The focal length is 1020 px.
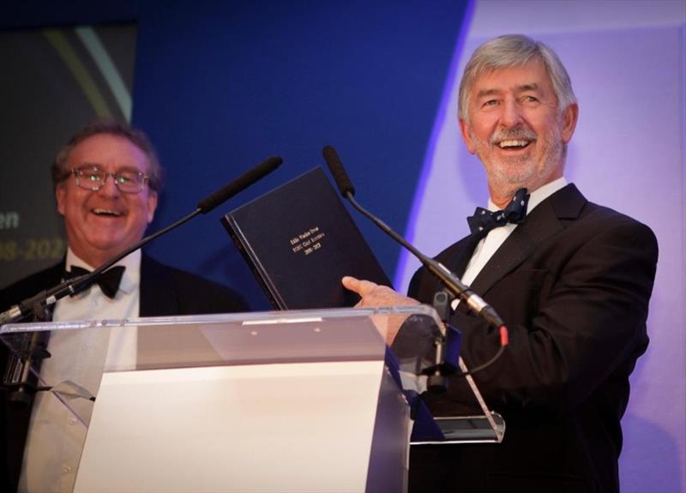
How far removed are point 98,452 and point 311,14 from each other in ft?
8.20

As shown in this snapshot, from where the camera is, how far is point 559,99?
3.05 meters

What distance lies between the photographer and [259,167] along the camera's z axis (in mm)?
2566

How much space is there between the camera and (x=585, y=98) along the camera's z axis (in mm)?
3551

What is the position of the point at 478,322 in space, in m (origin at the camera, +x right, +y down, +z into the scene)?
(0.30, 0.17, 2.25)

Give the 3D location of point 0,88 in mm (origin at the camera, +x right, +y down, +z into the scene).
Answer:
(-1445, -665, 4293)

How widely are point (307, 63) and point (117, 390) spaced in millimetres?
2288

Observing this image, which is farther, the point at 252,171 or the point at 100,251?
the point at 100,251

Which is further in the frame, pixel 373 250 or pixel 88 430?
pixel 373 250

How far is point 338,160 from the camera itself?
2.53 meters

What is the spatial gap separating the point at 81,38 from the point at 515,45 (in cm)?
203

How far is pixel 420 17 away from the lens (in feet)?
12.5

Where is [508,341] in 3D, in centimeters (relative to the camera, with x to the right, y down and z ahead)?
(36, 21, 222)

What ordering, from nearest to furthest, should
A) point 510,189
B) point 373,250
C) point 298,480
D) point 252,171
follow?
point 298,480 < point 252,171 < point 510,189 < point 373,250

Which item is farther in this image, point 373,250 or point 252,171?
point 373,250

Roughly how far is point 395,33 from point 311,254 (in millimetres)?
1495

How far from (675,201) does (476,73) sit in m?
0.83

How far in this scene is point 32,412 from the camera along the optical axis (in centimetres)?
339

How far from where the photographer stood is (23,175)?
4207 millimetres

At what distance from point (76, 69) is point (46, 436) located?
1.64m

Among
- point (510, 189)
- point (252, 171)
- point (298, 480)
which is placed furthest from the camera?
point (510, 189)

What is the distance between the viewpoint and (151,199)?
3.82 metres

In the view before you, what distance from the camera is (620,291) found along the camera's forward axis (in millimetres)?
2359
